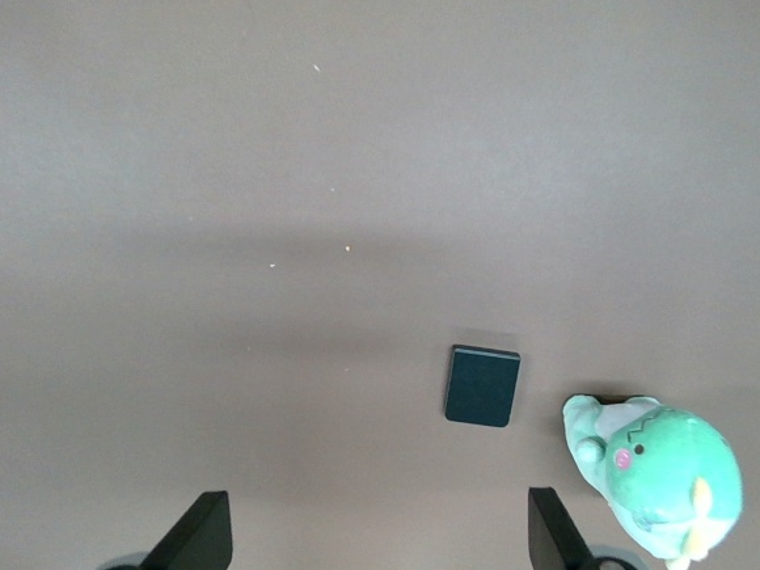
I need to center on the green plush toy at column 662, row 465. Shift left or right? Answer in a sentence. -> To reach the green plush toy at column 662, row 465, the hand has to go right.
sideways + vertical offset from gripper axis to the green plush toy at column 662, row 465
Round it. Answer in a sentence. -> In the gripper frame, pointing the fingers straight at the green plush toy at column 662, row 465 calls for a shift of 21 centimeters to the right and 8 centimeters down.
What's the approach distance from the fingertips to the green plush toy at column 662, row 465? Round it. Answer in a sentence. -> The fingertips would come level with the green plush toy at column 662, row 465 after a forward move of 22 centimeters.
